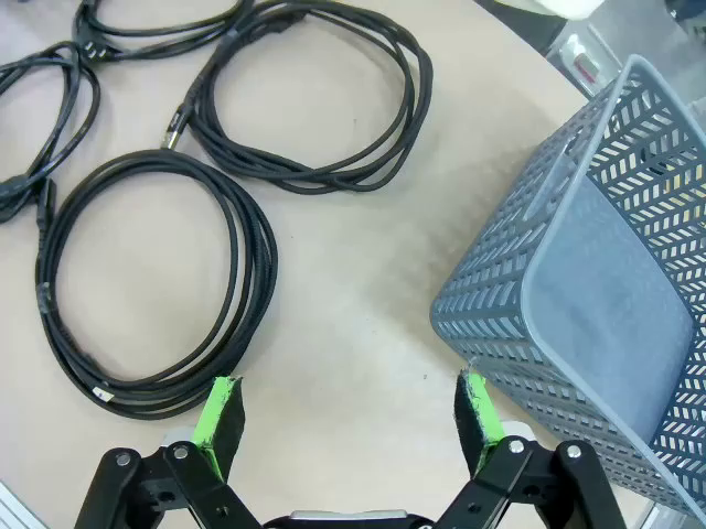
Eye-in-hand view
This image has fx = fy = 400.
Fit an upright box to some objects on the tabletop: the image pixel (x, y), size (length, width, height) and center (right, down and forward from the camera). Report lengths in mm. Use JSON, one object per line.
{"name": "coiled black cable", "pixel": [253, 277], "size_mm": [170, 161, 16], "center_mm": [-134, 8, 227]}

